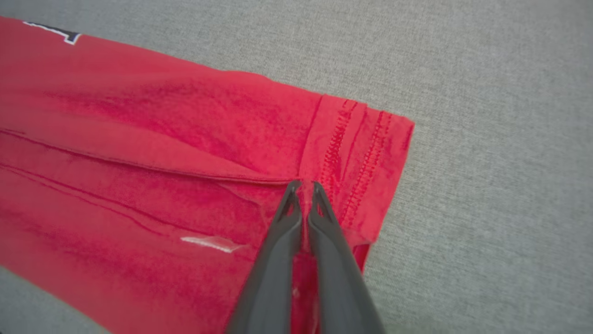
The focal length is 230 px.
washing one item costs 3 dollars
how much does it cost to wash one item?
3 dollars
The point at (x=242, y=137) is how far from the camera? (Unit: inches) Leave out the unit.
4.9
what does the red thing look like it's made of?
soft fabric
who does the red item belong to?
can't tell from the photo
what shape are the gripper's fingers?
they're long and narrow, tapering toward the tips.
